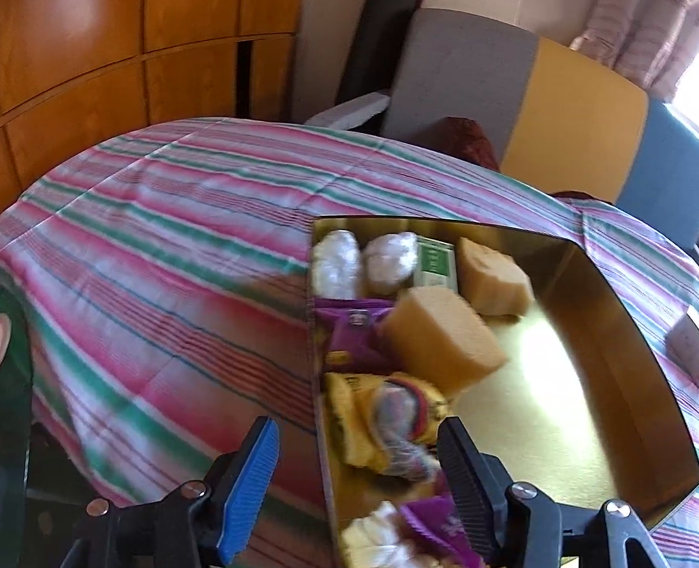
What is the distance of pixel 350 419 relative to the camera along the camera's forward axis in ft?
0.52

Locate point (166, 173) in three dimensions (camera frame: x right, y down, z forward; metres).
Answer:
(-0.247, -0.158, 0.403)

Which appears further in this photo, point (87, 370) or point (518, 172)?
point (518, 172)

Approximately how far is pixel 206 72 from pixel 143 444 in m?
0.95

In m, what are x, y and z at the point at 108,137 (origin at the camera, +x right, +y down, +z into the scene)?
(-0.545, -0.357, 0.589)

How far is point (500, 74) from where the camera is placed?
0.75 meters

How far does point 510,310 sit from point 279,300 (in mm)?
188

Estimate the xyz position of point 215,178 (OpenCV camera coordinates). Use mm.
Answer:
(-166, -136, 394)

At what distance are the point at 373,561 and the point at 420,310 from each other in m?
0.14

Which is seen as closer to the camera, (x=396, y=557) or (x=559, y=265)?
(x=396, y=557)

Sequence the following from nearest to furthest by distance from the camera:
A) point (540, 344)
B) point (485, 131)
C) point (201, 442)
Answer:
point (201, 442)
point (540, 344)
point (485, 131)

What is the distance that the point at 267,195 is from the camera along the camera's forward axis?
1.209 feet

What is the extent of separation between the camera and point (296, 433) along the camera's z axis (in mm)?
186

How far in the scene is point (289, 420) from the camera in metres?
0.19

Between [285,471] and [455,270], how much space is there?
18.5 cm

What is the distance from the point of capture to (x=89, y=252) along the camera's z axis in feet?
0.92

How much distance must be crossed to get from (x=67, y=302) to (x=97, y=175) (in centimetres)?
28.7

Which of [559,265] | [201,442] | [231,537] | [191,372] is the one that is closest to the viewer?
[231,537]

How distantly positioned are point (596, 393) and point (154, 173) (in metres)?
0.56

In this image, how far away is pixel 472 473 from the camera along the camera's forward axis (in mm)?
77

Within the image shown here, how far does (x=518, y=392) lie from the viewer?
223mm

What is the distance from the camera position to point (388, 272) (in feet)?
0.80

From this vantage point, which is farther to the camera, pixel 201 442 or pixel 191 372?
pixel 191 372
